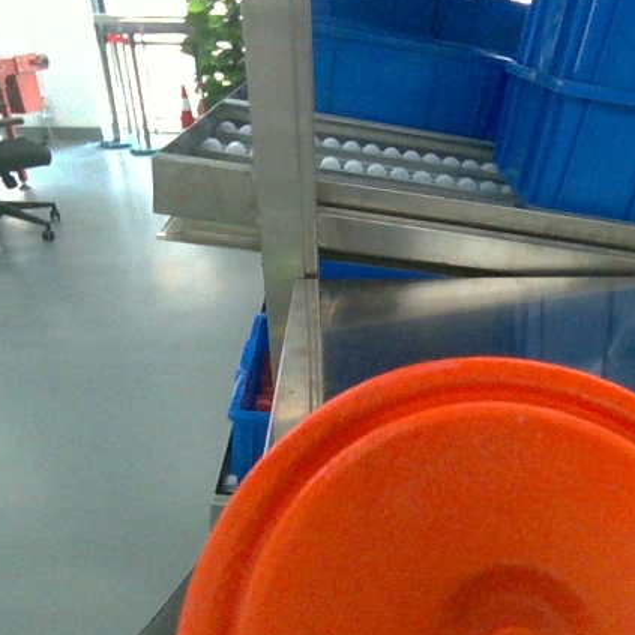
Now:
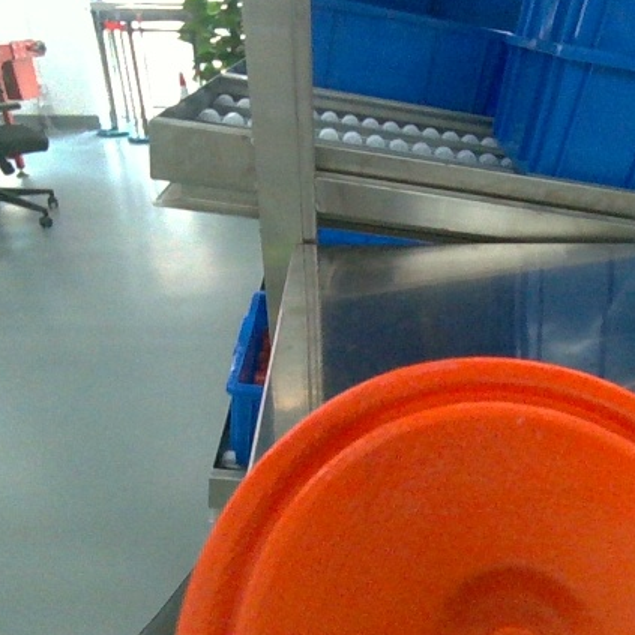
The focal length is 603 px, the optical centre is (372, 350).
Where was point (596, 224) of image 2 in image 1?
[596, 257]
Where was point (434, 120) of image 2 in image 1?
[435, 145]
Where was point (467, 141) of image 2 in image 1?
[468, 167]
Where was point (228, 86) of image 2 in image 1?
[230, 112]
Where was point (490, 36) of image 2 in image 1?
[490, 62]
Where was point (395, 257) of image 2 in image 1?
[396, 292]
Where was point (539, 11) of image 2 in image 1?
[539, 42]
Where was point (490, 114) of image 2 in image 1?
[490, 138]
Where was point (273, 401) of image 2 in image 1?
hidden
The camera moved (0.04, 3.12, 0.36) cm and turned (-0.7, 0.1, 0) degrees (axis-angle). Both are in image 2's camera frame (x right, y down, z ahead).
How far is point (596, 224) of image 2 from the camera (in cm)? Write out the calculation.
Match in image 1: (596, 257)
Lens distortion: small
Without the rotation = (596, 257) rotated by (0.7, -0.1, 0) degrees = (595, 250)
Parallax in y = 250 - 224 = 26 px
Pixels from centre = 250 - 350 = -100 px
Depth = (focal length * move down - pixels from centre * move ahead) / parallax = (603 * 3.12 - (-100) * 0.36) / 26 = (1881.36 - (-36)) / 26 = 1917.36 / 26 = 73.7 cm
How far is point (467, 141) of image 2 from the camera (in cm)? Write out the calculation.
Match in image 1: (468, 167)
Lens distortion: small
Without the rotation = (468, 167) rotated by (0.7, -0.1, 0) degrees = (467, 159)
Parallax in y = 159 - 141 = 18 px
Pixels from centre = 159 - 350 = -191 px
Depth = (focal length * move down - pixels from centre * move ahead) / parallax = (603 * 3.12 - (-191) * 0.36) / 18 = (1881.36 - (-68.76)) / 18 = 1950.12 / 18 = 108.3 cm
